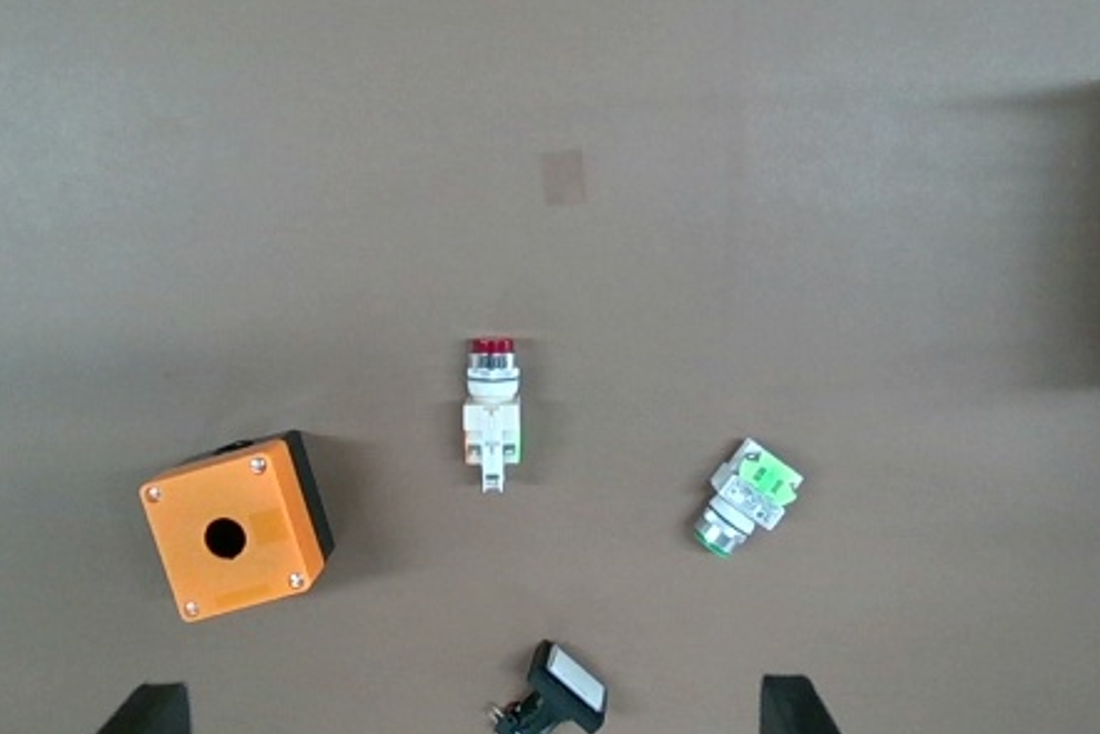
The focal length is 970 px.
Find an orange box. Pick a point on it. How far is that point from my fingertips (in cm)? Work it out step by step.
Where the fingertips would meet: pixel (482, 701), depth ≈ 16.4 cm
Orange box: pixel (240, 523), depth ≈ 49.8 cm
Ahead = object depth - fingertip depth = 49.8 - 16.4 = 33.4 cm
Right of the fingertips ≈ -14.6 cm
Down from the fingertips ≈ 3.4 cm
Total distance = sqrt(ahead^2 + right^2 + down^2) = sqrt(33.4^2 + (-14.6)^2 + 3.4^2) = 36.6 cm
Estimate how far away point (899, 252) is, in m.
0.547
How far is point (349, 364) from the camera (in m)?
0.554
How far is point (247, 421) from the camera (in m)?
0.557
